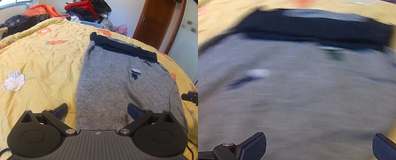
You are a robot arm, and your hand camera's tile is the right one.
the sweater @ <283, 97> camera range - 25.9 centimetres
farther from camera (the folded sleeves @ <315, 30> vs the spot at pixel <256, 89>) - the folded sleeves @ <315, 30>
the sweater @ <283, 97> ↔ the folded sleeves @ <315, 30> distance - 19.5 centimetres
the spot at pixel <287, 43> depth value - 38.2 centimetres
